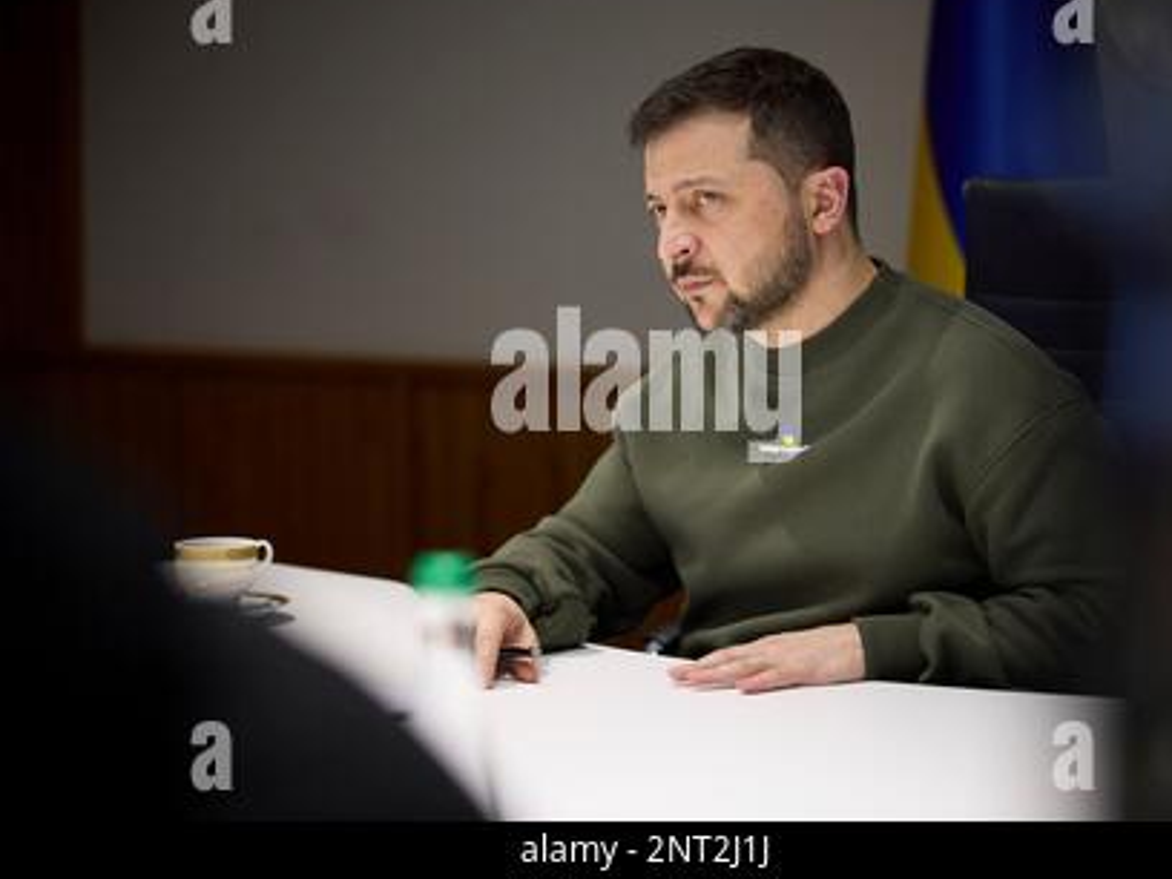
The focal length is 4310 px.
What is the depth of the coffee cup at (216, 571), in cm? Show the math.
Edge pixels: (170, 564), (272, 564)
True size ≈ 7.9 cm
Apparent size = 272 - 170 = 102 px
Depth = focal length · true size / apparent size = 4310 · 7.9 / 102 = 333.8 cm
